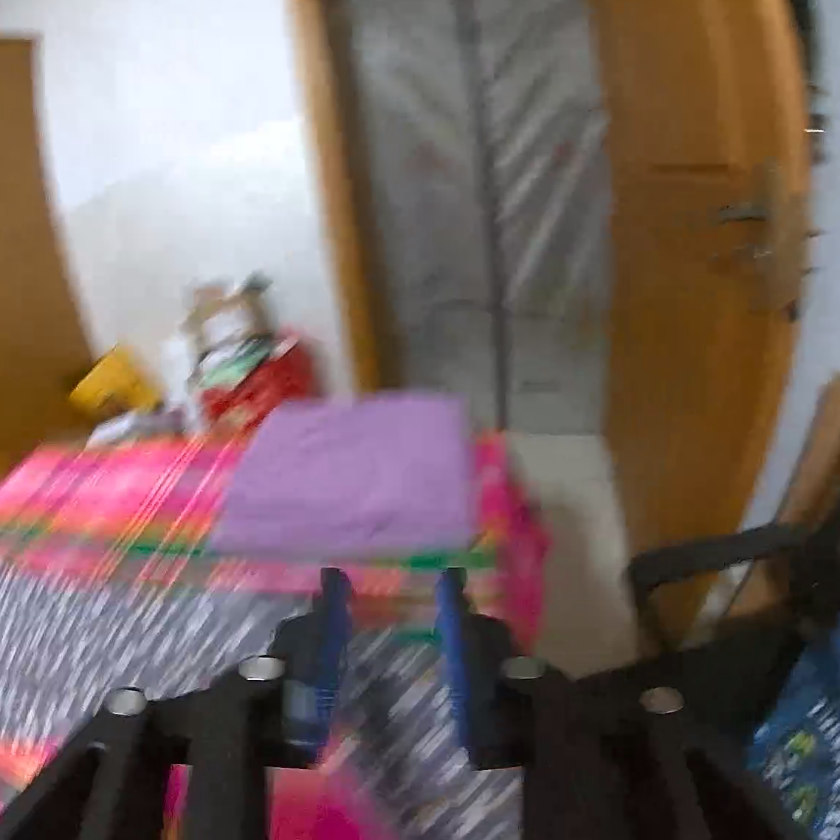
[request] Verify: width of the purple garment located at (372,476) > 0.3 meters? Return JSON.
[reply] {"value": false}
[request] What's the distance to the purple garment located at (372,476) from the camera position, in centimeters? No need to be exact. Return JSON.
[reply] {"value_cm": 37}
